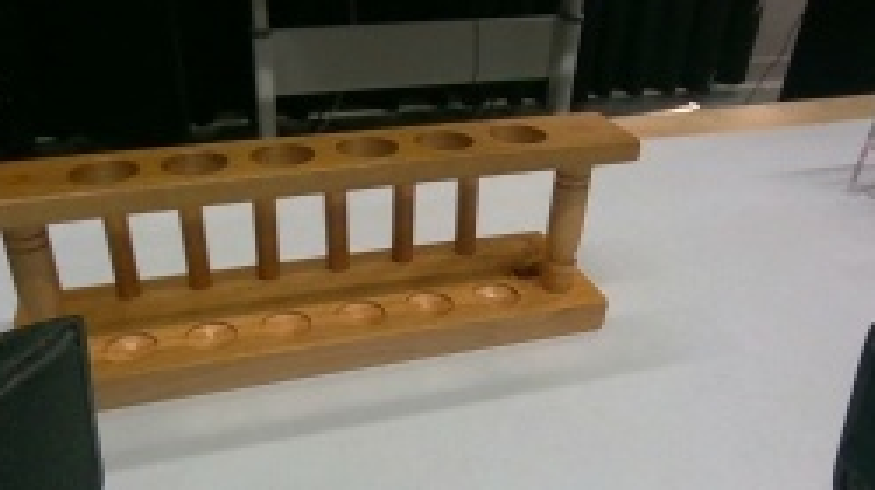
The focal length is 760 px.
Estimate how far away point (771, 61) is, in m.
2.681
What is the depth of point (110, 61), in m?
1.679
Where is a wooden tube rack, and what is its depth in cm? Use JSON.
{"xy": [218, 327], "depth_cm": 30.3}
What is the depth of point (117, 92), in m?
1.713
